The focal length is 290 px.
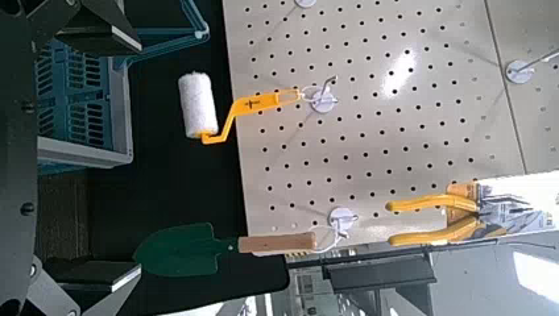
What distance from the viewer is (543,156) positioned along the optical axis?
392 mm

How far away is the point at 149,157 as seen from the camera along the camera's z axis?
44.7 cm

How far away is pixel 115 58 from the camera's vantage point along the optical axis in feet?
1.13

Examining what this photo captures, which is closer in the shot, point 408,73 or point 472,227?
point 472,227

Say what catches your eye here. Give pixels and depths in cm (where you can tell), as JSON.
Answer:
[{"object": "crate", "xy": [82, 112], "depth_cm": 35.2}, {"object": "yellow pliers", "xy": [430, 206]}]

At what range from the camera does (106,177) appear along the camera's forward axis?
447 mm

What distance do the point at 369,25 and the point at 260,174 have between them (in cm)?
28.3

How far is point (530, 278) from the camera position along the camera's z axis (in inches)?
74.67

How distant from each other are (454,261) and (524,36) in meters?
1.98

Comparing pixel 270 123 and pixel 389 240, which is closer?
pixel 389 240

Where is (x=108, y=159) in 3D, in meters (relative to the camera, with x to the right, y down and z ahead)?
(-0.183, 0.000, 0.302)

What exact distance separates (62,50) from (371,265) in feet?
6.95

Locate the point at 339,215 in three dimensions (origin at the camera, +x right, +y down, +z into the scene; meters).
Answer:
(0.083, 0.079, 0.403)

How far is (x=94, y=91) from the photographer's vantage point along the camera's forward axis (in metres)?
0.34

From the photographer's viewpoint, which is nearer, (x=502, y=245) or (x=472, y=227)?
(x=472, y=227)

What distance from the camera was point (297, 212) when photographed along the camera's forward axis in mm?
411

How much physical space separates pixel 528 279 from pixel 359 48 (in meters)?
2.34

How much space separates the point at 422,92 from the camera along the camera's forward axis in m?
0.42
